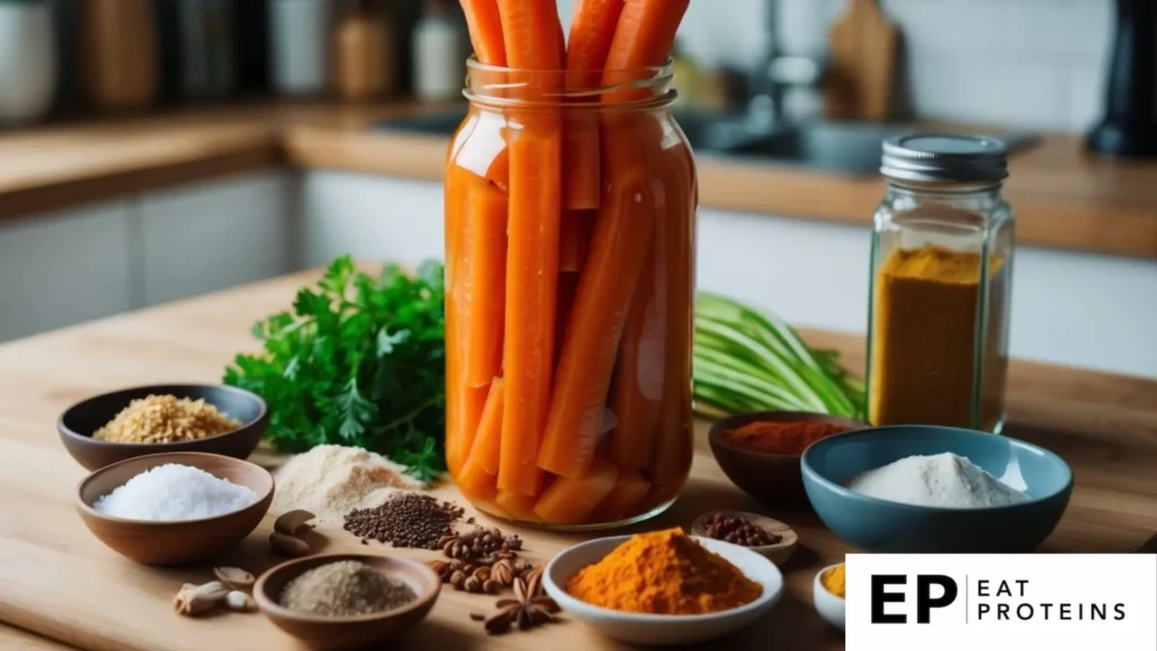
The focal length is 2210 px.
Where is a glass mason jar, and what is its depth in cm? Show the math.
Location: (571, 296)
Edge pixels: (567, 75), (571, 526)
Span in the image = √((571 - 567)² + (526 - 75)²) = 451 px
True span ≈ 17.6 cm
Distance from the camera = focal length × true span / span in the image = 2210 × 17.6 / 451 = 86.2 cm
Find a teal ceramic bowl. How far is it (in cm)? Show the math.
Location: (936, 520)
Edge pixels: (805, 483), (1068, 500)
Span in the image = √((1068 - 805)² + (500 - 483)²) = 264 px
True span ≈ 9.8 cm
Distance from the camera = focal length × true span / span in the image = 2210 × 9.8 / 264 = 82.0 cm
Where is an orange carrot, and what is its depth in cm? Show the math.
Location: (600, 311)
Edge pixels: (563, 474), (642, 123)
Span in the image = √((642 - 563)² + (474 - 123)²) = 360 px
True span ≈ 13.9 cm
Distance from the camera = focal length × true span / span in the image = 2210 × 13.9 / 360 = 85.3 cm
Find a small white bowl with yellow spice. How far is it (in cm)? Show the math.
Location: (642, 595)
Edge pixels: (542, 583), (781, 590)
Span in the image = √((781 - 542)² + (590 - 583)²) = 239 px
True span ≈ 8.4 cm
Distance from the camera = focal length × true span / span in the image = 2210 × 8.4 / 239 = 77.7 cm
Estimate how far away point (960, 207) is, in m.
0.96
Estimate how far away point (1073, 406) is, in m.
1.05
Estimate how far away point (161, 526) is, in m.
0.82
